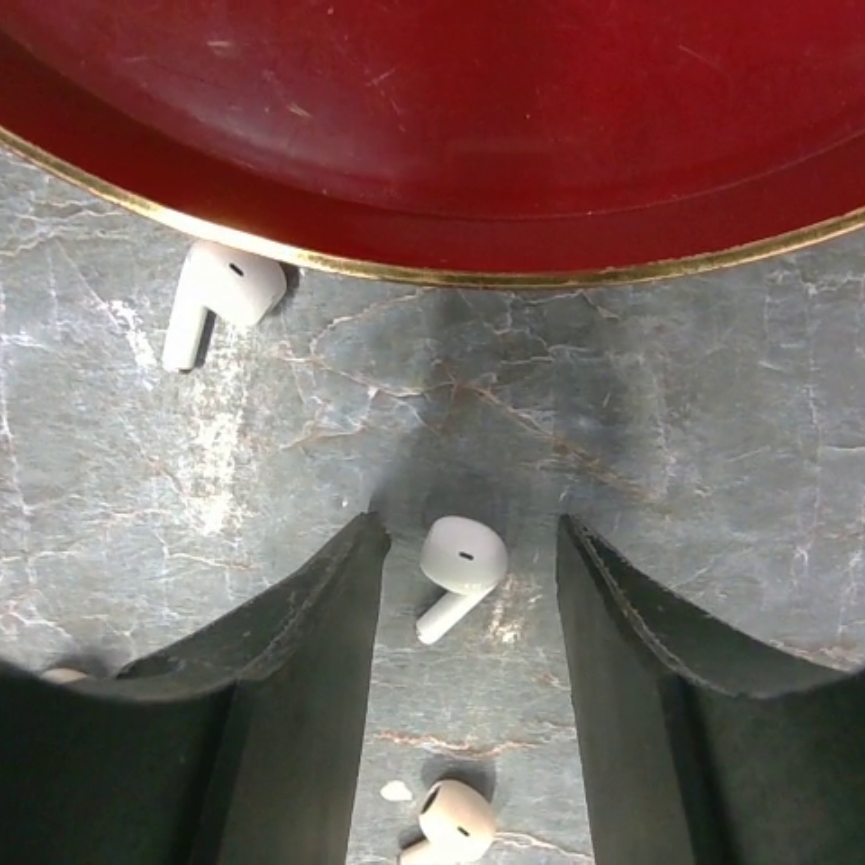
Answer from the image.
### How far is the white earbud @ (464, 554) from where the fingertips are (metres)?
0.006 meters.

